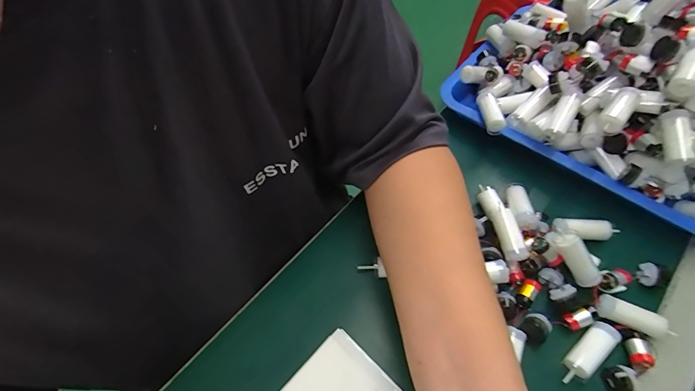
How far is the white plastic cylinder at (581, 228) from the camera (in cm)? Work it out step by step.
Edges: (552, 227), (619, 230)
Actual size: about 6.7 cm
Size in pixels = sqrt((619 - 552)^2 + (230 - 227)^2) = 67 px
Focal length: about 360 px
Depth = focal length * actual size / size in pixels = 360 * 6.7 / 67 = 36.0 cm
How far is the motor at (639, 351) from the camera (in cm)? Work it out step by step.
Edges: (640, 337), (640, 368)
Actual size: about 2.5 cm
Size in pixels = 368 - 337 = 31 px
Depth = focal length * actual size / size in pixels = 360 * 2.5 / 31 = 29.0 cm
